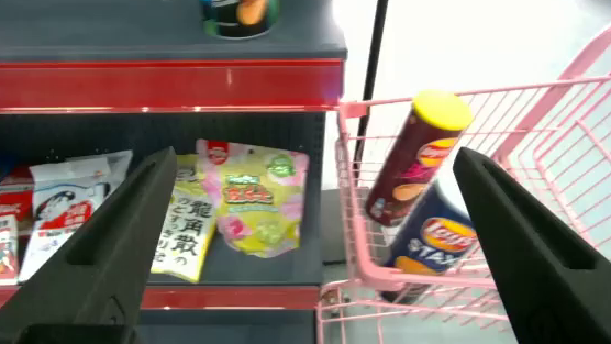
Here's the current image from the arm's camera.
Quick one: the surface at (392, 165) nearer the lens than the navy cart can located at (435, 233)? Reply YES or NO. NO.
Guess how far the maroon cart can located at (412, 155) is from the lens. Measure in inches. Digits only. 18.1
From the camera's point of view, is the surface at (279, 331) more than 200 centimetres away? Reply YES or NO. NO.
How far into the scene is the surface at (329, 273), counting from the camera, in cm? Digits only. 113.0
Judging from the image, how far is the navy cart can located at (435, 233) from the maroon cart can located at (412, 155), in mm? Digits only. 123
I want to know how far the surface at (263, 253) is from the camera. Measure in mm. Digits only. 619
